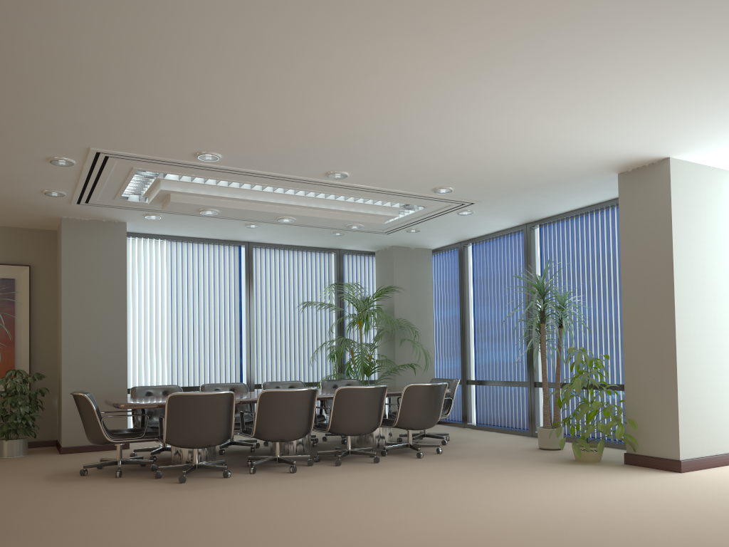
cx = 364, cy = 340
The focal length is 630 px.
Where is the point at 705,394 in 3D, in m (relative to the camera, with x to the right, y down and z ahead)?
(3.38, 0.54, 6.22)

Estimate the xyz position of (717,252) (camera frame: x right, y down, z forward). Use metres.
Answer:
(3.60, -0.90, 6.41)

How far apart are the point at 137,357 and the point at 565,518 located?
6872mm

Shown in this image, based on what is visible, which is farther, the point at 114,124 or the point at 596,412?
the point at 596,412

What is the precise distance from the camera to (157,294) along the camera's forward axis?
30.7 feet

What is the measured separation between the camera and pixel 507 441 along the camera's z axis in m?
8.49

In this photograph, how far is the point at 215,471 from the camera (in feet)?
21.3

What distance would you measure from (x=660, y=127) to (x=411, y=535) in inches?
156

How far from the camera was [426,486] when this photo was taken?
554 cm

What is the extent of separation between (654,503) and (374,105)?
3677 mm

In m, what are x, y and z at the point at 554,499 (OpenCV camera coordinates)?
(1.50, 1.26, 4.95)

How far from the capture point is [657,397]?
6.20 m

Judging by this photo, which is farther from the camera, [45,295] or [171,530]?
[45,295]

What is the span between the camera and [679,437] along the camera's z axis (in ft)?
19.7

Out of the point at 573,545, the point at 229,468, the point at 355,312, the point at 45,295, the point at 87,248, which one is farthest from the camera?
the point at 355,312

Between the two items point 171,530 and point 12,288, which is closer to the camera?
point 171,530

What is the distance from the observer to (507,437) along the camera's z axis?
349 inches

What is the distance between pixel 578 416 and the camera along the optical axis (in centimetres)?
653

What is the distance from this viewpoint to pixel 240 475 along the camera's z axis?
6.26 meters

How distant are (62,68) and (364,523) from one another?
3.60 metres

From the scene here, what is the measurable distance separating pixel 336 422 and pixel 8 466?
378 centimetres

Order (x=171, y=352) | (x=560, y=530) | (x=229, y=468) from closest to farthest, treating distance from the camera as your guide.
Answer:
(x=560, y=530) < (x=229, y=468) < (x=171, y=352)

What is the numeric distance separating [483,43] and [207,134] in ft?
8.23
